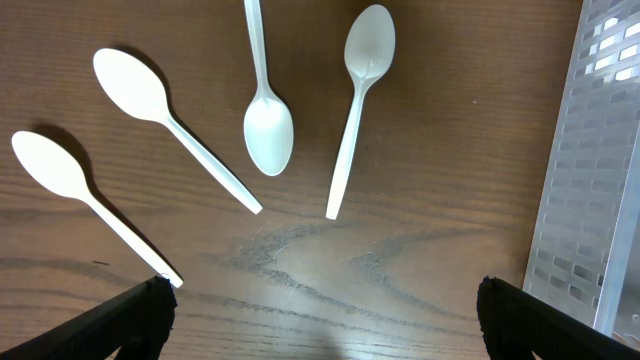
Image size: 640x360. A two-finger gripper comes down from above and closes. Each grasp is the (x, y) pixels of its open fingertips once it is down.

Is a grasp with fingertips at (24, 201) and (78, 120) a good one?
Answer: Yes

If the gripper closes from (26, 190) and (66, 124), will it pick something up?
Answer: Yes

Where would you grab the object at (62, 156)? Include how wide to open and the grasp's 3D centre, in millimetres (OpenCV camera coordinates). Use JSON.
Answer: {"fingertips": [[34, 190], [81, 141]], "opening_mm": 56, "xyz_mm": [-212, -11, 257]}

